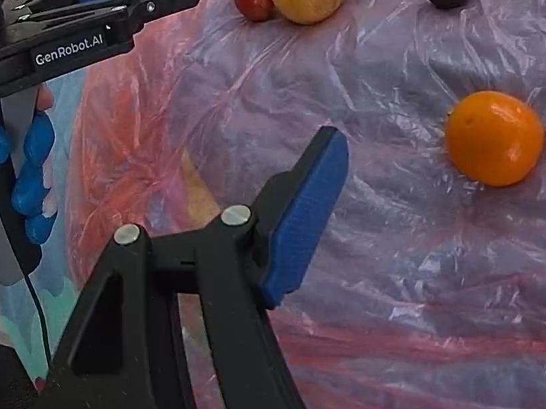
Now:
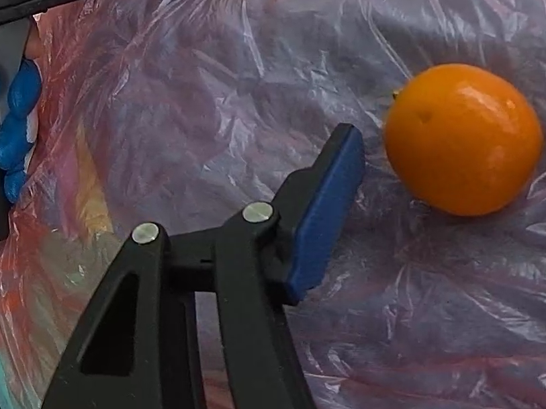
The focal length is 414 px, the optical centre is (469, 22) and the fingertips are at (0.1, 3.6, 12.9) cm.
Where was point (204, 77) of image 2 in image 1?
[300, 110]
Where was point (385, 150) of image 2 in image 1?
[444, 151]
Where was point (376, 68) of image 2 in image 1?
[434, 97]
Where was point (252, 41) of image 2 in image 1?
[339, 83]
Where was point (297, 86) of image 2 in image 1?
[379, 113]
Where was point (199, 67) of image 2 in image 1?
[294, 102]
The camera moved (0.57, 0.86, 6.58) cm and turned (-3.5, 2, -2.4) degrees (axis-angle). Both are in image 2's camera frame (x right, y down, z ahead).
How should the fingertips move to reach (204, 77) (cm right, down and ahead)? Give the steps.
Same point in image 1: (300, 110)
Lens distortion: too large to triangulate
Depth by eye ≈ 13.6 cm
Right of the camera ≈ -10.3 cm
Down from the camera ≈ 2.2 cm
From the fingertips = (right, down, depth) - fingertips = (-10.3, 2.2, 13.6) - (0.1, 3.6, 12.9) = (-10.4, -1.4, 0.7) cm
Between the fingers? no
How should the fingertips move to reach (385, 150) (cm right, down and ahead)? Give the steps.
Same point in image 1: (444, 151)
Lens distortion: too large to triangulate
Depth by eye ≈ 11.4 cm
Right of the camera ≈ -2.4 cm
Down from the camera ≈ 3.7 cm
From the fingertips = (right, down, depth) - fingertips = (-2.4, 3.7, 11.4) - (0.1, 3.6, 12.9) = (-2.5, 0.1, -1.5) cm
Between the fingers? maybe
